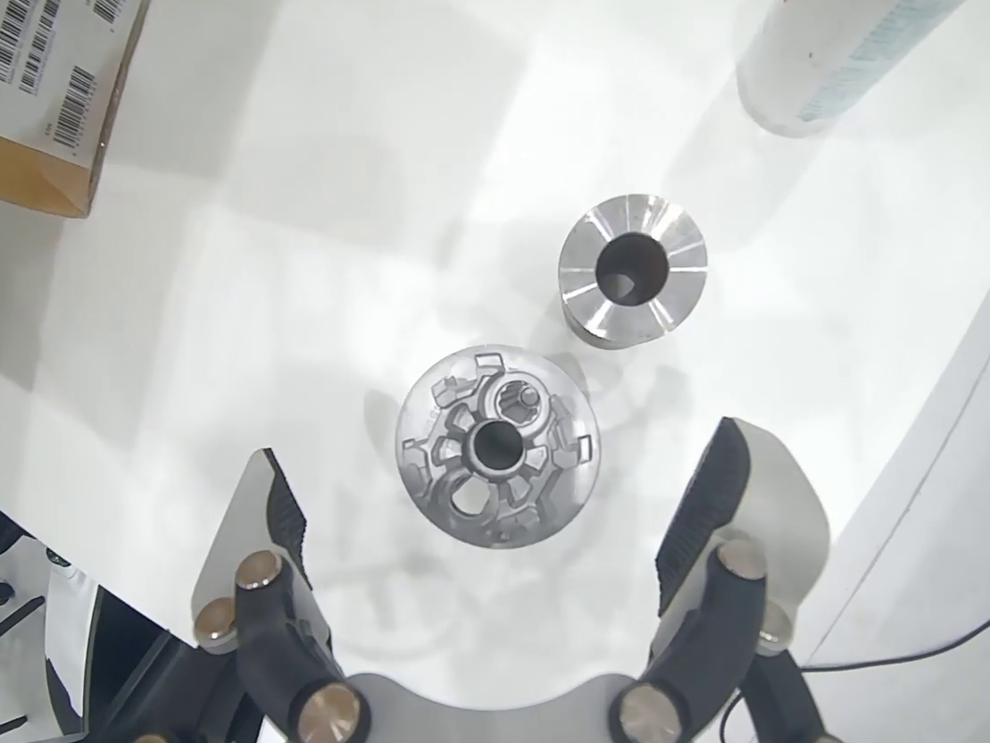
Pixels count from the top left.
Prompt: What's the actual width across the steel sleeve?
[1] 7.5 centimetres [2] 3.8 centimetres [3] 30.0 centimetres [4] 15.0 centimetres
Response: [2] 3.8 centimetres

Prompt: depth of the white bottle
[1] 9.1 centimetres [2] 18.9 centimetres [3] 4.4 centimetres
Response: [1] 9.1 centimetres

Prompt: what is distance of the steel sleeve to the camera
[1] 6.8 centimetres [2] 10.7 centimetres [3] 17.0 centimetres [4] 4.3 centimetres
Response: [2] 10.7 centimetres

